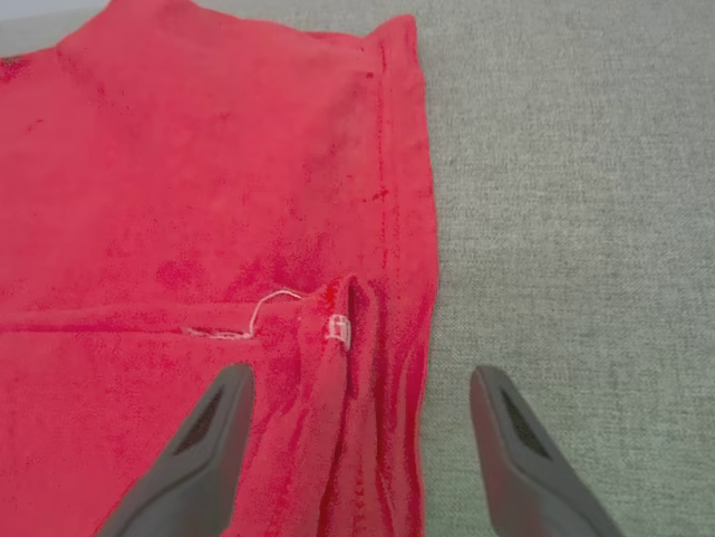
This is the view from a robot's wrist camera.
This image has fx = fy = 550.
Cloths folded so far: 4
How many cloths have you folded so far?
I have folded 4 cloths so far.
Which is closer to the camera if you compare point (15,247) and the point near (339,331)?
The point near (339,331).
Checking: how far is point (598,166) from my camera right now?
Roughly 18.5 centimetres.
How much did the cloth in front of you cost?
I can't tell what the cloth cost just from looking at it.
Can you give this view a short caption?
A piece of cloth with a loose thread lies on a textured surface, between two gripper fingers.
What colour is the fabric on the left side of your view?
The fabric on the left is red.
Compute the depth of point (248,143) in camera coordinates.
Roughly 19.6 centimetres.
